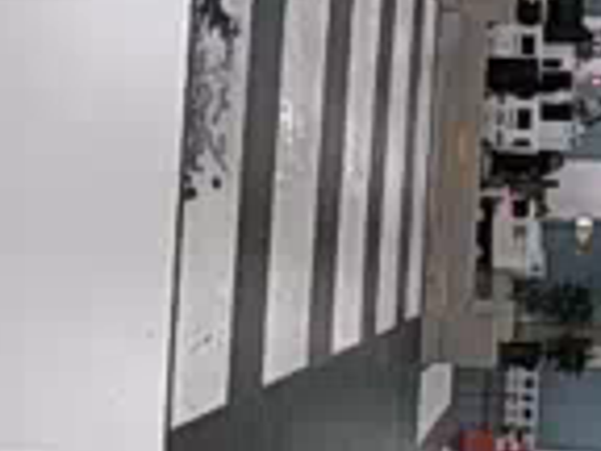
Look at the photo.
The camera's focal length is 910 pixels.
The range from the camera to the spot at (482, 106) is seven hundred eighty centimetres.
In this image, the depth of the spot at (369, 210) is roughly four hundred sixty centimetres.
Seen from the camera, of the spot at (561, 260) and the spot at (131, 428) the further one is the spot at (561, 260).
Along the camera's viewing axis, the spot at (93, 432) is fifty-seven centimetres out.
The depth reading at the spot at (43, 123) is fifty centimetres.
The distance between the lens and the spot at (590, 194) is one thousand one hundred eighty-five centimetres.
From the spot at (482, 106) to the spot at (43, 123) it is seven hundred fifty-six centimetres.
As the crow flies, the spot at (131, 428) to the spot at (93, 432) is five centimetres.
